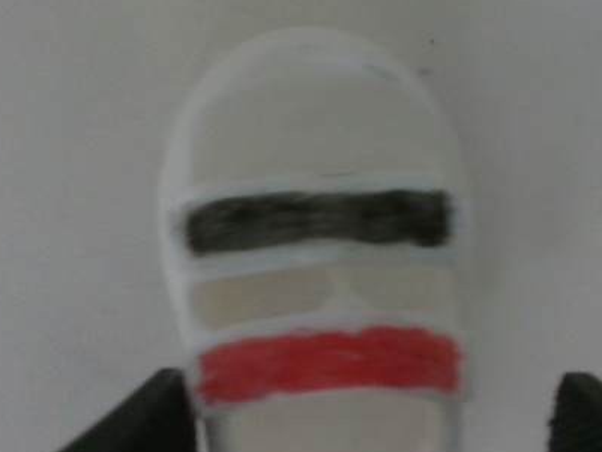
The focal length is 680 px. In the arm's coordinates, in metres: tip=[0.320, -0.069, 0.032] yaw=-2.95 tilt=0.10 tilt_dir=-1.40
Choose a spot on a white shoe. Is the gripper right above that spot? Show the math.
White shoe: pixel (319, 295)
Where the gripper would land: (375, 419)
Error right in the picture ≈ -0.009 m
Error up in the picture ≈ 0.025 m
Picture right, in the arm's axes = (cos(yaw), sin(yaw)) = (cos(-2.95), sin(-2.95)) = (-0.982, -0.190)
Picture up, in the arm's axes = (-sin(yaw), cos(yaw)) = (0.190, -0.982)
Move = error right * picture right + error up * picture up = -0.009 * (-0.982, -0.190) + 0.025 * (0.190, -0.982) = (0.014, -0.023) m
Target = tip + move = (0.320, -0.069) + (0.014, -0.023) = (0.334, -0.092) m
Length of the move = sqrt(0.014^2 + (-0.023)^2) = 0.027 m
Lined up (within 0.02 m)? 0.027 >= 0.02, so no
